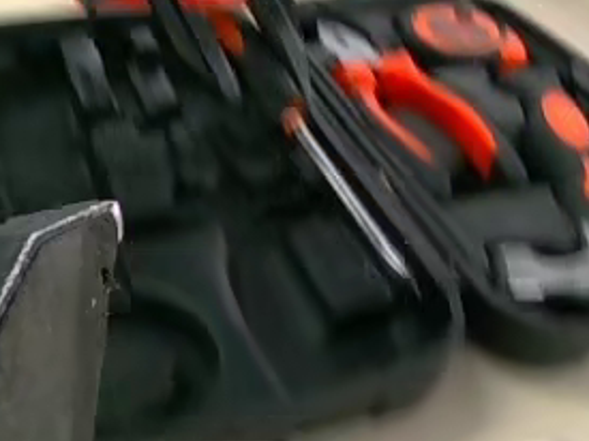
measured depth of the spot at [367, 155] (cm) ... 33
viewer distance to the spot at [307, 388] (cm) ... 24
distance camera to the spot at [303, 93] (cm) ... 35
depth reading for the spot at [243, 48] (cm) ... 37
depth to the spot at [35, 43] (cm) ... 38
